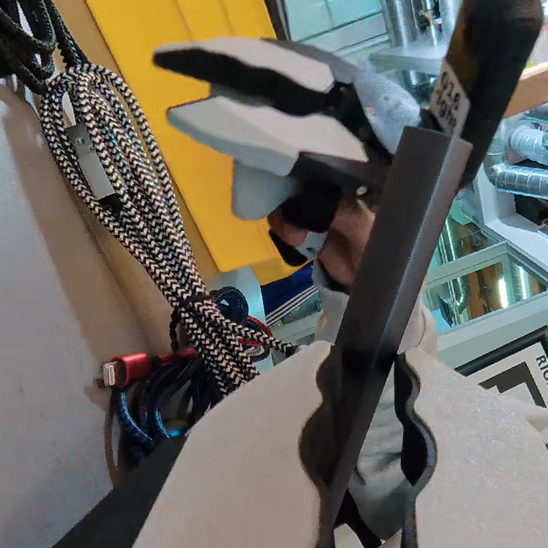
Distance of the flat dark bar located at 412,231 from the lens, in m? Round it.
In camera coordinates, the flat dark bar located at 412,231 has a depth of 0.13 metres.
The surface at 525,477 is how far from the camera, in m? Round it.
The camera is separated from the surface at 525,477 by 0.07 metres.
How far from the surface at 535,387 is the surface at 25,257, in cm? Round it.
The surface at 535,387 lies at a distance from the surface at 25,257 of about 101 centimetres.
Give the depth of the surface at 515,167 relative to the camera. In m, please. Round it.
The surface at 515,167 sits 4.05 metres from the camera.
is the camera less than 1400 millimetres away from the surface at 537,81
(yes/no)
No.
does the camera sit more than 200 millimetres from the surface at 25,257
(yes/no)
No.
